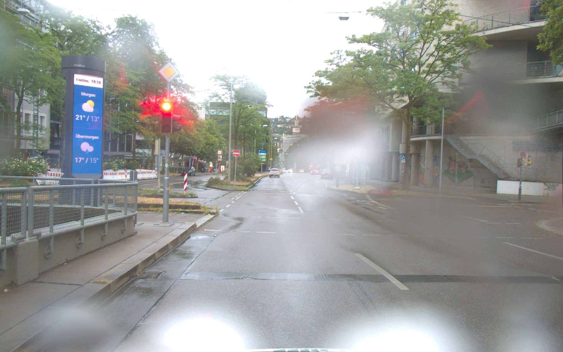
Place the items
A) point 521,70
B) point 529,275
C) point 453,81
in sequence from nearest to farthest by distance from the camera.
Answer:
point 529,275 < point 453,81 < point 521,70

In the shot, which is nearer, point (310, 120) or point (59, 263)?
point (59, 263)

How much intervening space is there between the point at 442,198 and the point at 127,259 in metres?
27.7

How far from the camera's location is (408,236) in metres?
12.0

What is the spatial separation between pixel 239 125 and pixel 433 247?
4877cm

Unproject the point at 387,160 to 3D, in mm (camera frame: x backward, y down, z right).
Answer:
(-73776, -1930, 15820)

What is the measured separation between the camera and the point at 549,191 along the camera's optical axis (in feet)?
118

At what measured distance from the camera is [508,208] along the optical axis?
80.5 ft

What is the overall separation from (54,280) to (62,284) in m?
0.15

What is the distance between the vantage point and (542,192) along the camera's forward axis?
36181mm

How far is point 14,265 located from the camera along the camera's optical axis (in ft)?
18.3

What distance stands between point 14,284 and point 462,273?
6375mm

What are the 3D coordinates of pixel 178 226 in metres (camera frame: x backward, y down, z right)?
(-11.65, 1.24, -2.65)

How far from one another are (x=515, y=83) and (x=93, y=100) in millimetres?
33680

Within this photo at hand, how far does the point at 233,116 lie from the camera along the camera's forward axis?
166 ft

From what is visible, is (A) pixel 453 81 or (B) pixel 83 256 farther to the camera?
(A) pixel 453 81

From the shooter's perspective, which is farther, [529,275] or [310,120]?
[310,120]

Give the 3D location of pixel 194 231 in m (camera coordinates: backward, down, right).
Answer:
(-11.84, 1.40, -2.30)

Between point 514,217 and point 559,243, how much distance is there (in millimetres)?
7882

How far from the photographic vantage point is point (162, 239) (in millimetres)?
9798

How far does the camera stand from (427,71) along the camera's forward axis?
124 feet

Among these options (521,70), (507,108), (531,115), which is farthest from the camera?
(507,108)

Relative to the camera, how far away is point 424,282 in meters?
6.88
